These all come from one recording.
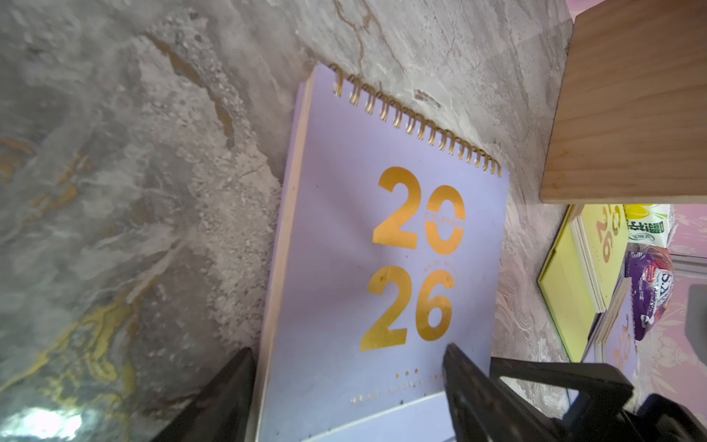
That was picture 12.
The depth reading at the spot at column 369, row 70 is 0.122 m.
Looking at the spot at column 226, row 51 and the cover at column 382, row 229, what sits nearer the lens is the spot at column 226, row 51.
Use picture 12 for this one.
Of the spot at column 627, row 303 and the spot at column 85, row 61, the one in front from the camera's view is the spot at column 85, row 61.
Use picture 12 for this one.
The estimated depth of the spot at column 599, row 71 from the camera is 0.226 m.
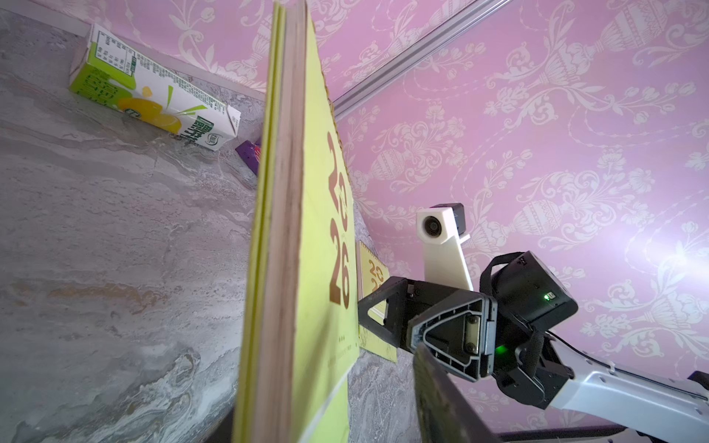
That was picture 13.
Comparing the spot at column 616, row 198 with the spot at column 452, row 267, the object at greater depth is the spot at column 616, row 198.
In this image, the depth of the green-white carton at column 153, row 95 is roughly 0.235 m.
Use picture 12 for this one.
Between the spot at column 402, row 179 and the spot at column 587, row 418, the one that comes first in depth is the spot at column 402, row 179.
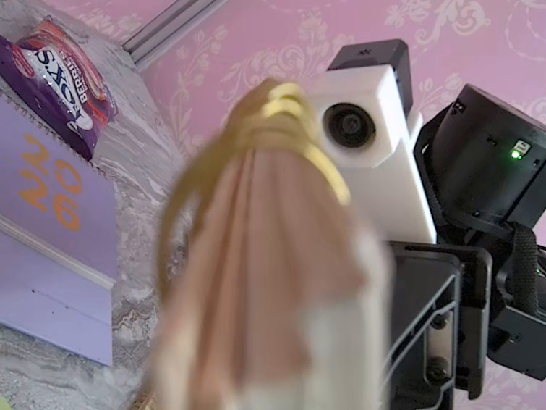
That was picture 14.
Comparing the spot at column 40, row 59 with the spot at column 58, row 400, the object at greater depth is the spot at column 40, row 59.
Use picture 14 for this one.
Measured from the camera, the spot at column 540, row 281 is 0.292 m away.
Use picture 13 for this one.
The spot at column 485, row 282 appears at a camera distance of 0.280 m.
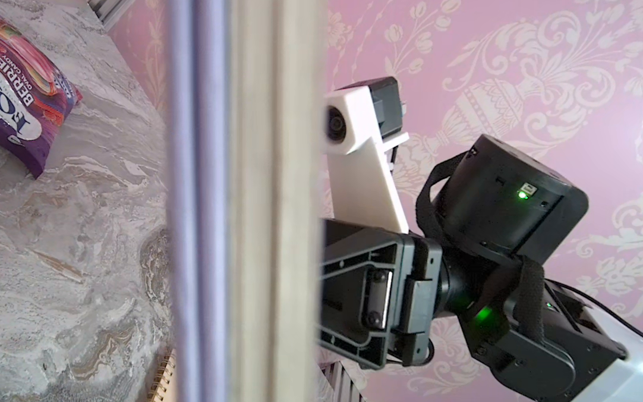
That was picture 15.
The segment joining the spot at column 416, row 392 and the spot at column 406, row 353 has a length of 0.601 m.
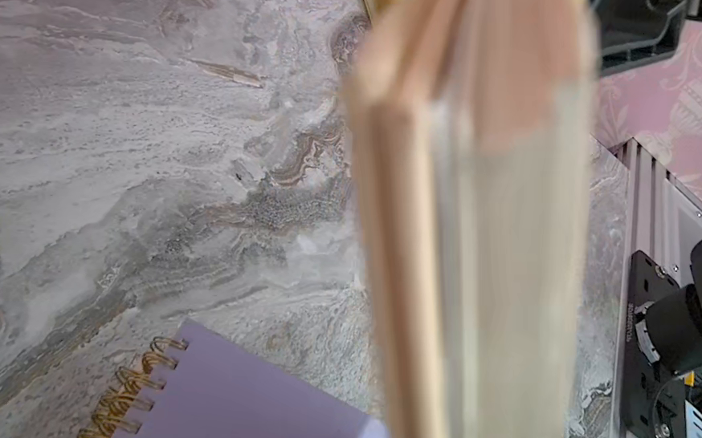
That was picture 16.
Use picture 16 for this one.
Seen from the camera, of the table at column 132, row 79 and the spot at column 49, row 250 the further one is the table at column 132, row 79.
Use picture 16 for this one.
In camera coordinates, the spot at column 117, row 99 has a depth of 0.380 m.
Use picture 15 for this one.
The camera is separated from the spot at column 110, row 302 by 0.348 m.
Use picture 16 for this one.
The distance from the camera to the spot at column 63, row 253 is 0.326 m.
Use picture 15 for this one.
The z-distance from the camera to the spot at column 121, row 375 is 0.324 m.
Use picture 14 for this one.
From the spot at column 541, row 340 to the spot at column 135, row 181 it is 0.485 m.
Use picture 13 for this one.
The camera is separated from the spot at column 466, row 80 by 0.617 m.
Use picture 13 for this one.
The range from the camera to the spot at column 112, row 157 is 0.225 m.
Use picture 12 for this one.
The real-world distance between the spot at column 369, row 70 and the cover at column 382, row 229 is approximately 0.074 m.
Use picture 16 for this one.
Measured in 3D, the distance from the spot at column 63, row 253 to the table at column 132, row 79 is 0.120 m.
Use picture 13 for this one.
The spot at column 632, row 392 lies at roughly 0.258 m from the camera.
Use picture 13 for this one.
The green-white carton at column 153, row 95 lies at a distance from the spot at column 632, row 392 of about 0.557 m.
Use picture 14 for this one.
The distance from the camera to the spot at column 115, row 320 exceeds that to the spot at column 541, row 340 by 0.164 m.
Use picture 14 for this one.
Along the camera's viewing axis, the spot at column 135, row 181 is 0.620 m out.
